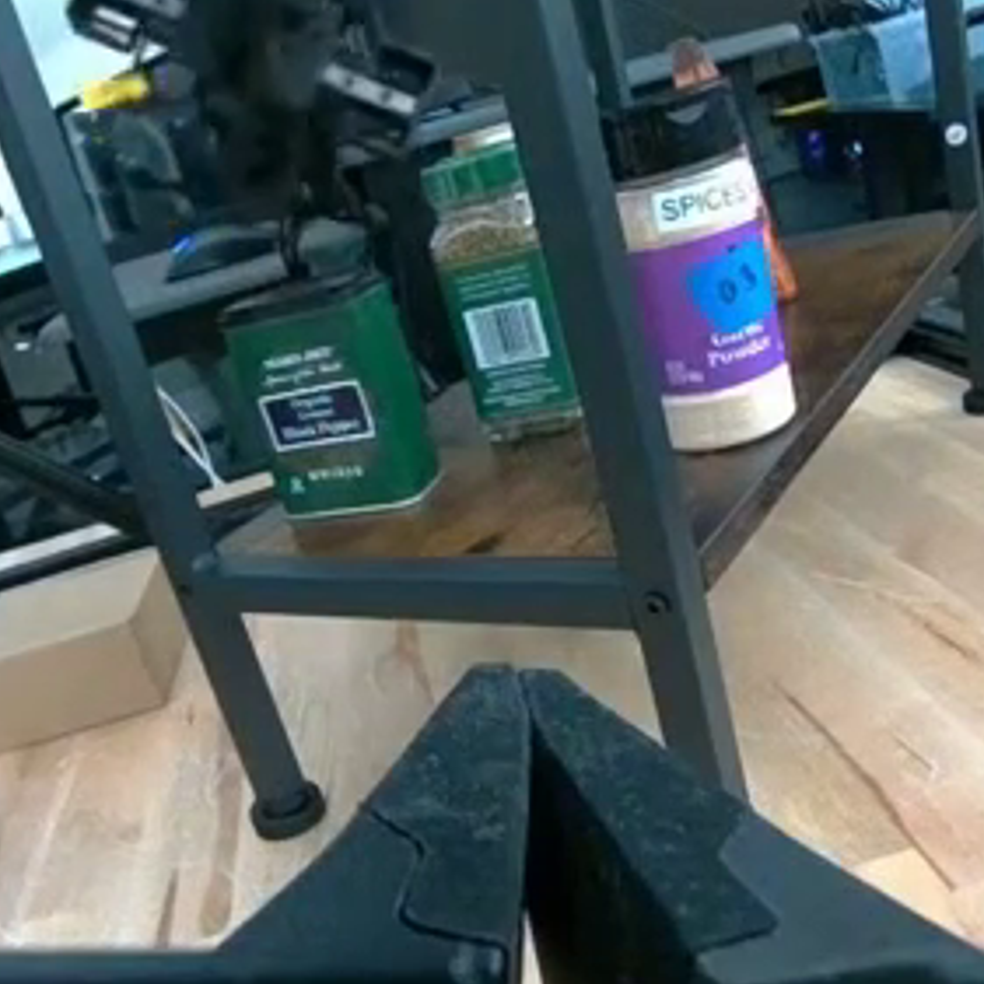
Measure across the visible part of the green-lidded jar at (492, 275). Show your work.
Physical size ≈ 10.9 cm
Edges: (461, 149), (531, 431)
Size in the image = √((531 - 461)² + (431 - 149)²) = 291 px
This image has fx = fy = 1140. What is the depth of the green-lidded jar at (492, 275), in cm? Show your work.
Distance = focal length · physical size / size in the image = 1140 · 10.9 / 291 = 42.7 cm
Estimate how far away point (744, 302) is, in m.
0.355
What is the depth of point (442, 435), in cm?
48.6
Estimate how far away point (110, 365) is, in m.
0.417
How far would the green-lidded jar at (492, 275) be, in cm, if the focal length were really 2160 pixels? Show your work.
Distance = focal length · physical size / size in the image = 2160 · 10.9 / 291 = 80.9 cm
